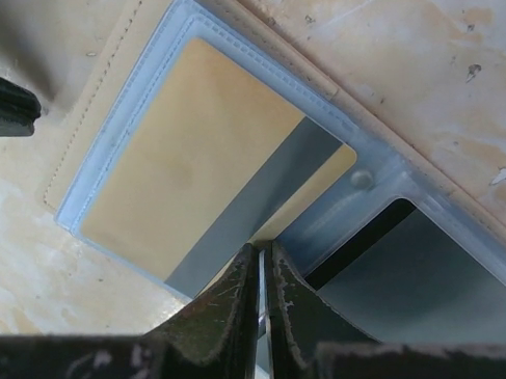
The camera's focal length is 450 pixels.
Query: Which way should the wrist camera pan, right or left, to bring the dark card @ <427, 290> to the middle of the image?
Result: Right.
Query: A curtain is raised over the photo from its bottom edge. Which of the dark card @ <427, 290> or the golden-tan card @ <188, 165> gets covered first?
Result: The dark card.
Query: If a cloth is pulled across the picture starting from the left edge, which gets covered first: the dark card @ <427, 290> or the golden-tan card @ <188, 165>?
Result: The golden-tan card.
